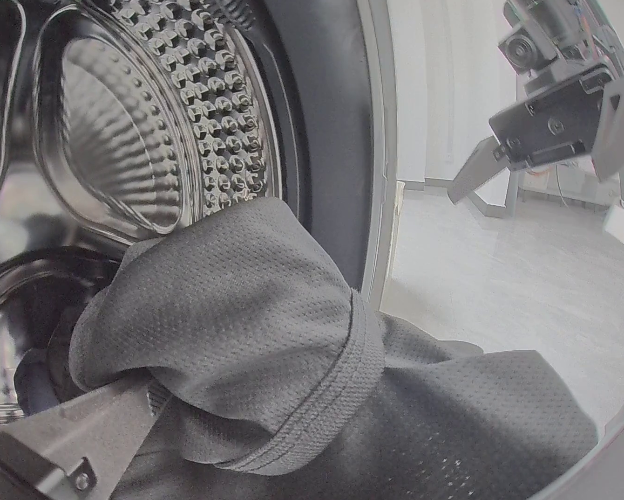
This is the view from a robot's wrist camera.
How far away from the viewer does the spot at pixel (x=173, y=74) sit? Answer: Estimated at 9.8 inches.
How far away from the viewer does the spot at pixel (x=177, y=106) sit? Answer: Estimated at 11.3 inches.
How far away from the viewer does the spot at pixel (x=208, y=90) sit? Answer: Estimated at 10.3 inches.
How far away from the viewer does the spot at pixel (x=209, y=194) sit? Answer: Estimated at 14.0 inches.
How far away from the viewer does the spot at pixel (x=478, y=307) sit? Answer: Estimated at 28.6 inches.
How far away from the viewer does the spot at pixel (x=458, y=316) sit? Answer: Estimated at 27.5 inches.
